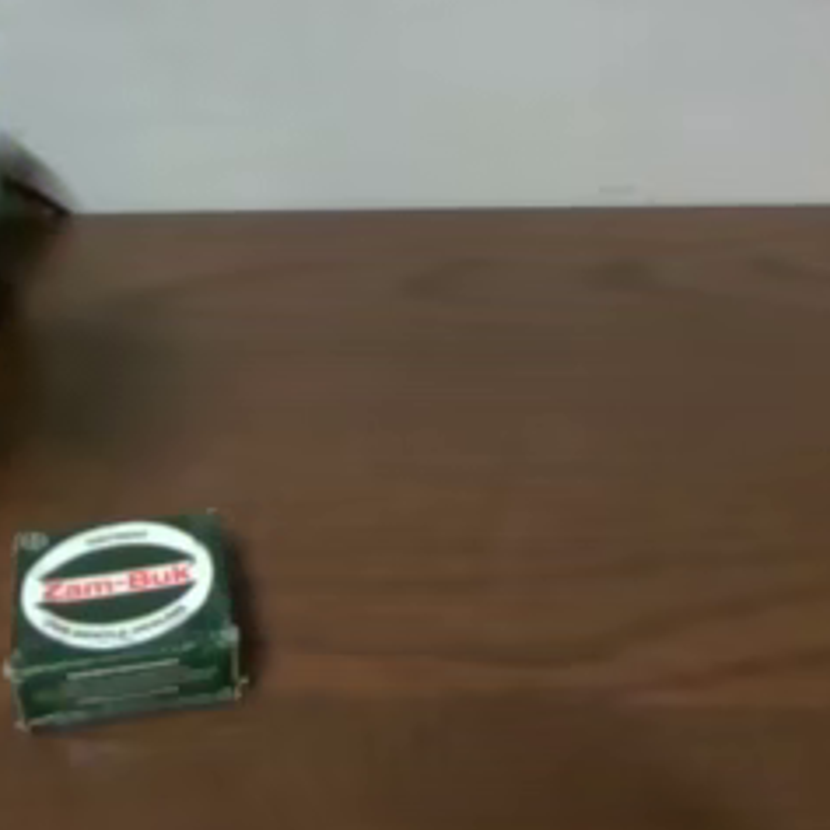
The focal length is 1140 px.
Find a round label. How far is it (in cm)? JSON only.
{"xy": [117, 586], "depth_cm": 32.6}
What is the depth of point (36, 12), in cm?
56.9
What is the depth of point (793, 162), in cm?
58.5
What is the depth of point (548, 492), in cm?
39.5
